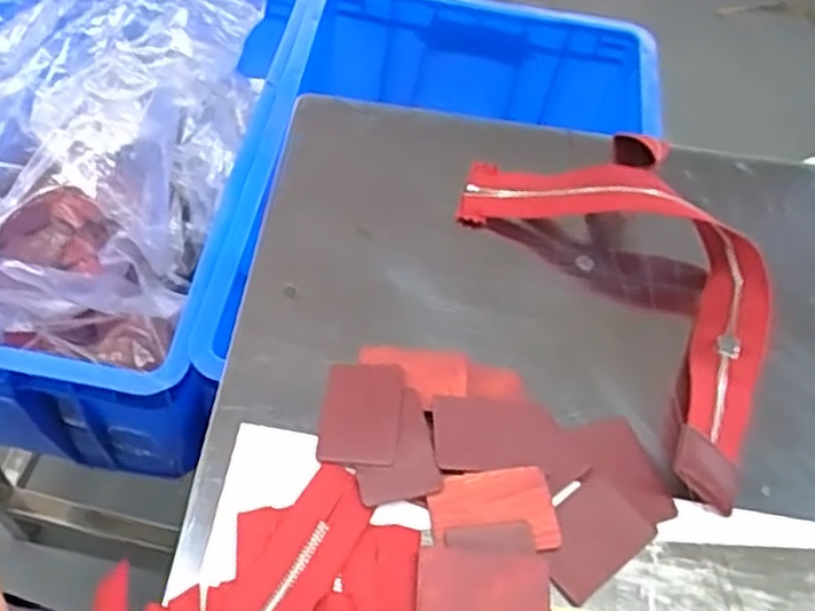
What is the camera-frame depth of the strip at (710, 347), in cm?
40.4
